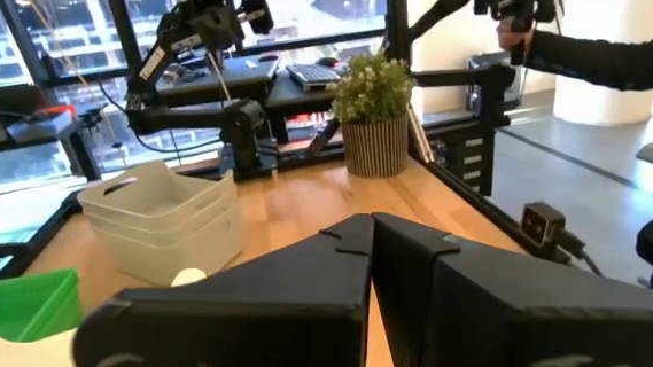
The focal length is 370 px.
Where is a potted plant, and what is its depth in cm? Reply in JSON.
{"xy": [373, 88], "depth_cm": 77.2}
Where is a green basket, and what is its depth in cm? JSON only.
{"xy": [24, 307], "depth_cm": 46.3}
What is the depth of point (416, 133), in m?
0.870
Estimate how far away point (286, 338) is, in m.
0.035
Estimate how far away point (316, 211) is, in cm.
72.0
